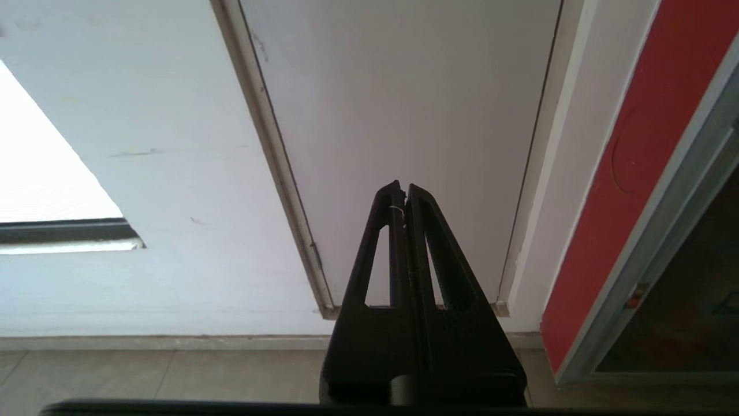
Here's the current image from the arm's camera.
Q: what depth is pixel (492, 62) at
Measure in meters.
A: 0.651
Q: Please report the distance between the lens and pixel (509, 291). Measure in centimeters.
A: 108.4
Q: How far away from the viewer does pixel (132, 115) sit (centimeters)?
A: 72.1
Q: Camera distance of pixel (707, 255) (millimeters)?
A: 633
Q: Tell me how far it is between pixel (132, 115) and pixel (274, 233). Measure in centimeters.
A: 38.5
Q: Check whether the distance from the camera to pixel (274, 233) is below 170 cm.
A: Yes
